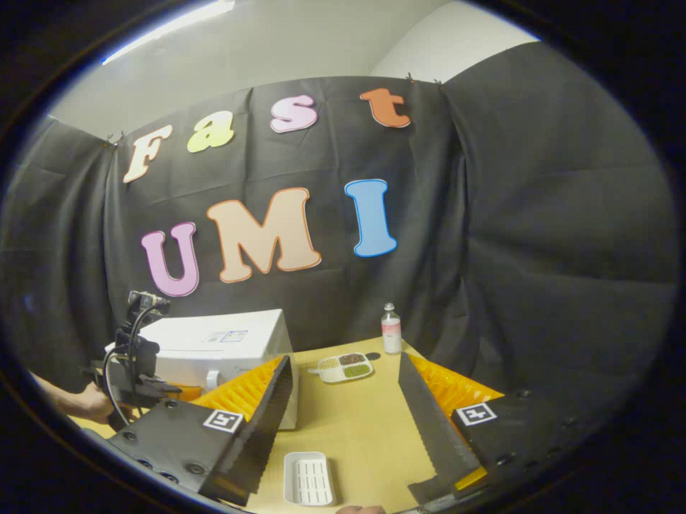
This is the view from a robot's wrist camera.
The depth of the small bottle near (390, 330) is sixty-eight centimetres.
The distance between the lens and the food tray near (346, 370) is sixty-two centimetres.
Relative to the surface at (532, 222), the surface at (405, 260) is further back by thirty-one centimetres.
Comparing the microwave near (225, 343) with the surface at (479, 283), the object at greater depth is the surface at (479, 283).
